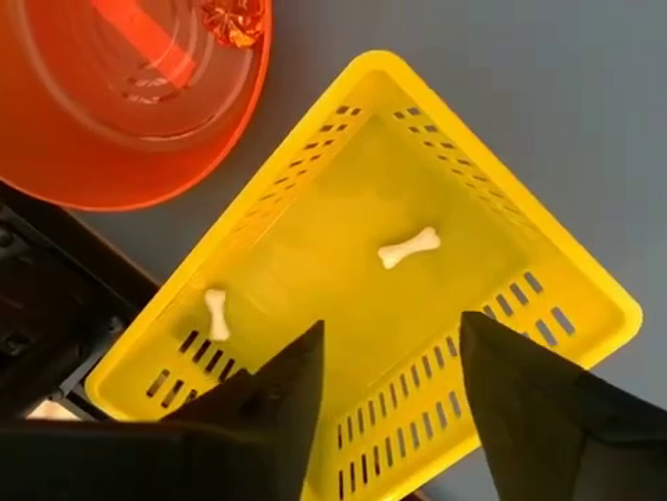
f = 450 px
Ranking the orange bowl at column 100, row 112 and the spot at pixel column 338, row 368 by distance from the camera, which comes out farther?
The spot at pixel column 338, row 368 sits farther back.
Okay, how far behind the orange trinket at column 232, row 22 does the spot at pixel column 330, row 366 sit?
About 52 mm.
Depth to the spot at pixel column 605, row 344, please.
Approximately 131 mm.
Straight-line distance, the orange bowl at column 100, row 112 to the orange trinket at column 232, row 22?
63 mm or so.
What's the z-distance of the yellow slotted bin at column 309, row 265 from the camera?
Depth: 190 mm.
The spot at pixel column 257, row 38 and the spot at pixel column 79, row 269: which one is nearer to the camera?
That's the spot at pixel column 257, row 38.
